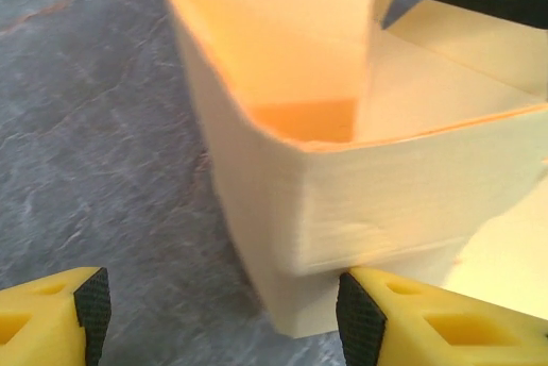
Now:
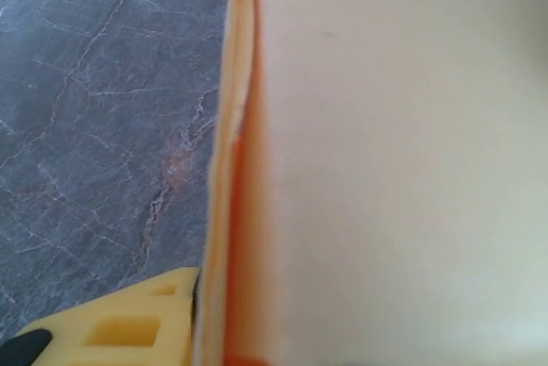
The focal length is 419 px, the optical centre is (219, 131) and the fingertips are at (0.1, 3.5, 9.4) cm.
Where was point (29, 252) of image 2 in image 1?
[102, 175]
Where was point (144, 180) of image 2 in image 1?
[196, 137]
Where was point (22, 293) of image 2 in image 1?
[96, 204]
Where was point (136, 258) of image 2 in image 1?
[188, 193]
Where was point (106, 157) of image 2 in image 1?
[166, 114]
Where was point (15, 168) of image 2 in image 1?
[93, 109]
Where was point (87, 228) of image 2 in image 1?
[150, 165]
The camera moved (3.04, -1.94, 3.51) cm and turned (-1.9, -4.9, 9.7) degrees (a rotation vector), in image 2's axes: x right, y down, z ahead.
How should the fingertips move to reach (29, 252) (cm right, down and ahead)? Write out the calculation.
In image 1: (102, 175)
Lens distortion: small
Without the rotation = (102, 175) rotated by (1.9, 4.9, -9.7) degrees = (148, 176)
Parallax in x = 148 - 29 = 119 px
Pixels from centre = 148 - 219 = -71 px
Depth = (focal length × move right - pixels from centre × move ahead) / parallax = (419 × 3.04 - (-71) × 3.51) / 119 = (1273.76 - (-249.21)) / 119 = 1522.97 / 119 = 12.8 cm
Right of the camera = (x - centre x) × depth / focal length = (29 - 219) × 12.8 / 419 = -5.8 cm
Down from the camera = (y - centre y) × depth / focal length = (252 - 131) × 12.8 / 419 = 3.7 cm
From the fingertips = (right, down, depth) - fingertips = (-5.8, 3.7, 12.8) - (0.1, 3.5, 9.4) = (-5.9, 0.2, 3.4) cm
Between the fingers? no
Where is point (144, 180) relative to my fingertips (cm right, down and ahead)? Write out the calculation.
In image 1: (196, 137)
Lens distortion: small
Without the rotation = (196, 137) rotated by (1.9, 4.9, -9.7) degrees = (232, 124)
Parallax in x = 232 - 144 = 88 px
Pixels from centre = 232 - 219 = 13 px
Depth = (focal length × move right - pixels from centre × move ahead) / parallax = (419 × 3.04 - 13 × 3.51) / 88 = (1273.76 - 45.63) / 88 = 1228.13 / 88 = 14.0 cm
Right of the camera = (x - centre x) × depth / focal length = (144 - 219) × 14.0 / 419 = -2.5 cm
Down from the camera = (y - centre y) × depth / focal length = (180 - 131) × 14.0 / 419 = 1.6 cm
From the fingertips = (right, down, depth) - fingertips = (-2.5, 1.6, 14.0) - (0.1, 3.5, 9.4) = (-2.6, -1.9, 4.6) cm
Between the fingers? no
